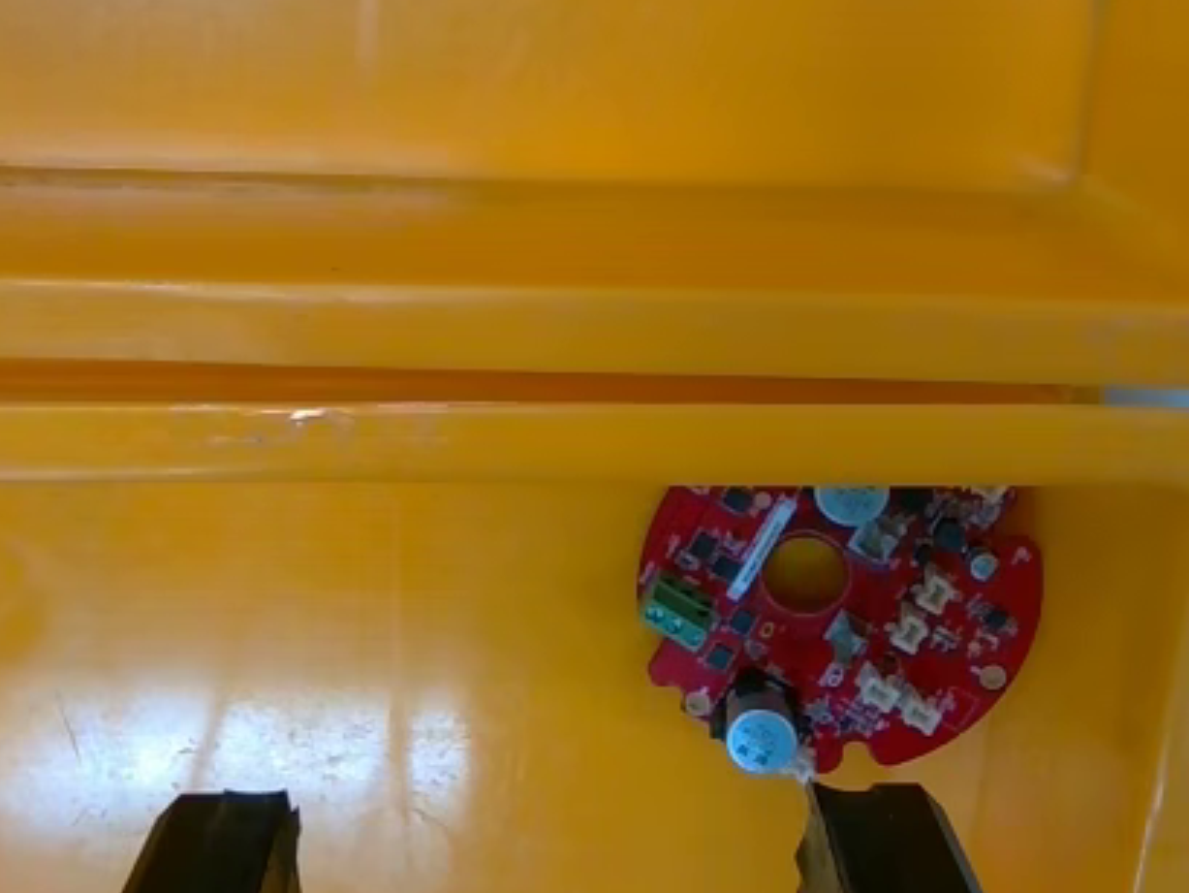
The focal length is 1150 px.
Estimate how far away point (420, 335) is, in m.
0.19
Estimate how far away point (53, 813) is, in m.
0.29
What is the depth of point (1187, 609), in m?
0.20
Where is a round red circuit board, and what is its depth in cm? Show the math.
Position in the image: (920, 621)
Edges: (658, 629), (1033, 629)
Size in the image = 1033 - 658 = 375 px
Physical size ≈ 8.6 cm
Depth = focal length · physical size / size in the image = 1150 · 8.6 / 375 = 26.4 cm
